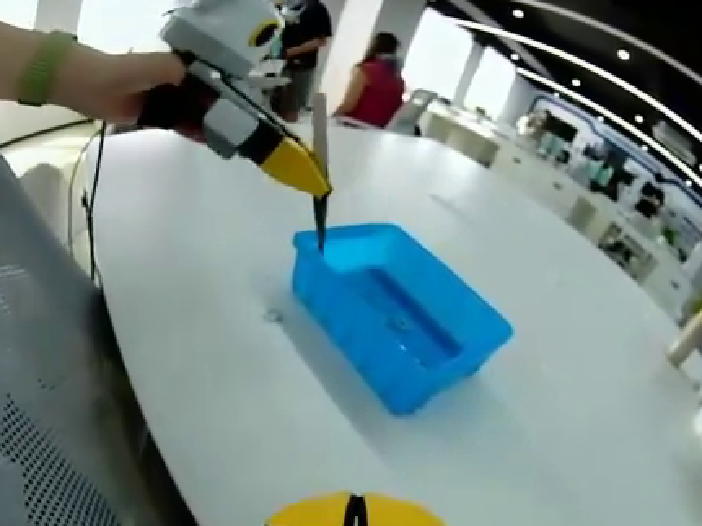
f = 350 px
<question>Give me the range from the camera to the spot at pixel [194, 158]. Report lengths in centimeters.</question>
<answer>roughly 51 cm</answer>
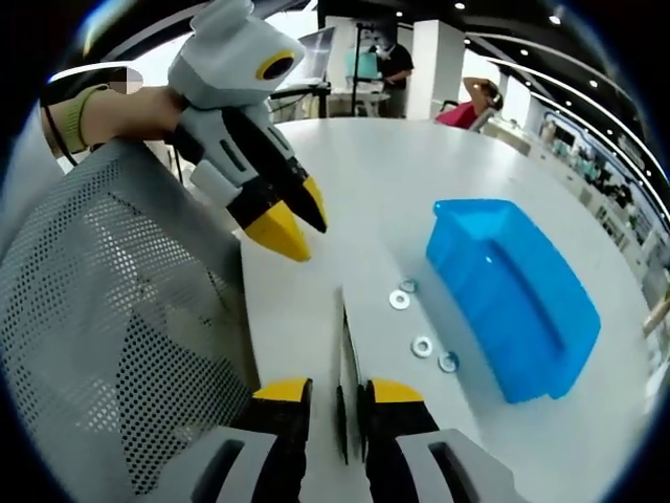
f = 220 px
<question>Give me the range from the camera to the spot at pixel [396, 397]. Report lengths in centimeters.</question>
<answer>roughly 8 cm</answer>
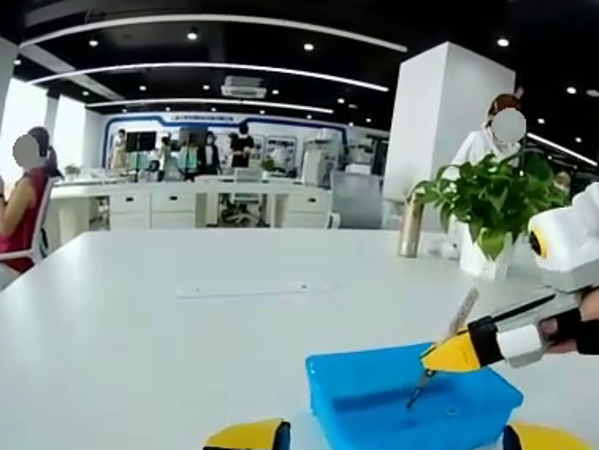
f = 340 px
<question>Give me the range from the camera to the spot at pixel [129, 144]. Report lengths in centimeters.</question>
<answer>roughly 454 cm</answer>
